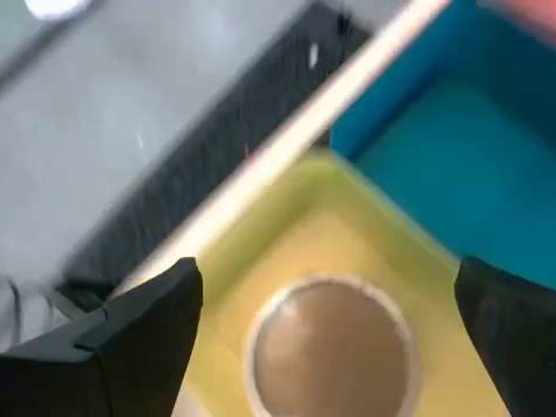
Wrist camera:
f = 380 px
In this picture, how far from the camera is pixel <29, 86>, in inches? ~42.6 inches
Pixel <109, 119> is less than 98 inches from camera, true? Yes
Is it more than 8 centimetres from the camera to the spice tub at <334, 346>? Yes
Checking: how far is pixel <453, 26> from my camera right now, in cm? ~22.8 centimetres
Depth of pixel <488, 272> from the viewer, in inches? ~3.5 inches
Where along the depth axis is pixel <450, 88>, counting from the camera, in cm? ~25.6 centimetres
